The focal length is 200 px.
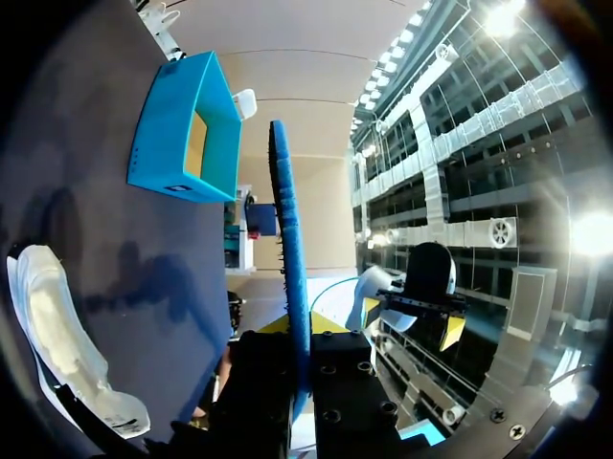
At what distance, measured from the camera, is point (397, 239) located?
564.8 centimetres

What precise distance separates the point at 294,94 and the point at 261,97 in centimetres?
37.8

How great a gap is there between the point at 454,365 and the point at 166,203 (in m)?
6.016

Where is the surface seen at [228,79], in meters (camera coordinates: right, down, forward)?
(-0.795, -1.616, 1.550)

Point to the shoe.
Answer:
(57, 344)

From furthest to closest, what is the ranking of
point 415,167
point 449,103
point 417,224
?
point 417,224
point 415,167
point 449,103

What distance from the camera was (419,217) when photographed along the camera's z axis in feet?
16.163

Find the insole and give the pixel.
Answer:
(288,268)

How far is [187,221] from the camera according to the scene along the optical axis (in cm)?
54.6

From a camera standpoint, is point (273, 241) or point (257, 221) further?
point (273, 241)

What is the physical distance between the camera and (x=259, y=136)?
235.9 cm

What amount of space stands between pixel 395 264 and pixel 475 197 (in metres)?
3.353

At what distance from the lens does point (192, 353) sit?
47.9 centimetres

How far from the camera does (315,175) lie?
2.612 meters

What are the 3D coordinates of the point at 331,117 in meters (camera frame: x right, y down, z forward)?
(0.339, -1.456, 2.204)

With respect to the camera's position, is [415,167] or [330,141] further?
[415,167]

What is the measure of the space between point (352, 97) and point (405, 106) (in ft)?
12.647

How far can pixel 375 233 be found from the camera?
22.201 ft

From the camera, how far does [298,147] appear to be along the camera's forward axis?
8.316 ft
